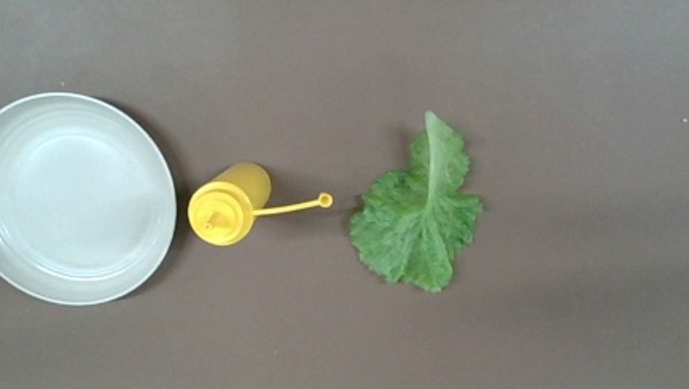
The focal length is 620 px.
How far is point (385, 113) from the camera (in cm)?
57.7
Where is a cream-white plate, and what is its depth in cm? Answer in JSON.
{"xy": [67, 190], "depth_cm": 58.0}
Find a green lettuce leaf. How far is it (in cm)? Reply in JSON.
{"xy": [411, 228], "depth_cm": 58.0}
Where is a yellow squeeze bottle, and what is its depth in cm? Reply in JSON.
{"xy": [226, 206], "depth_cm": 43.5}
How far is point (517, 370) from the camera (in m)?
0.634
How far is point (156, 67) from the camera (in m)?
0.563
